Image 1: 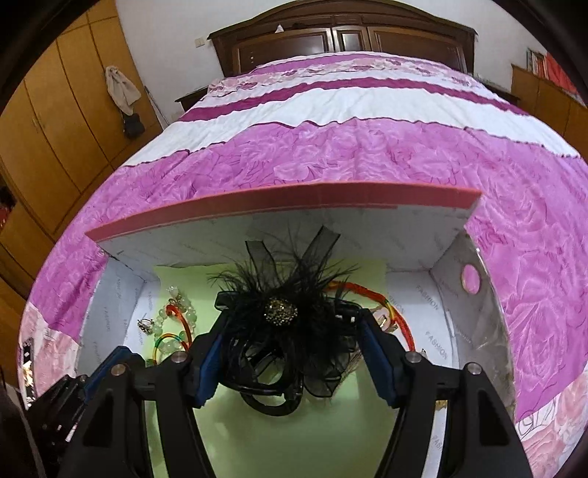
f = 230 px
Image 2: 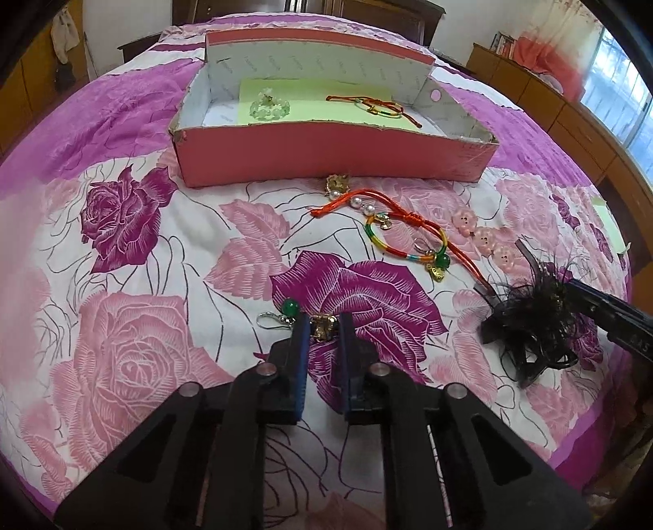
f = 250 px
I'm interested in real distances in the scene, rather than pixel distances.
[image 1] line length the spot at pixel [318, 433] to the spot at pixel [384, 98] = 57.6 centimeters
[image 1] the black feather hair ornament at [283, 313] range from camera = 10.2 centimeters
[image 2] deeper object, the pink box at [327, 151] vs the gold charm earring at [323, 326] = The pink box
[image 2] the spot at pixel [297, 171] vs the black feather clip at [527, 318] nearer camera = The black feather clip at [527, 318]
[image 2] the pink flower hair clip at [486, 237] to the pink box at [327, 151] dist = 14.1 centimeters
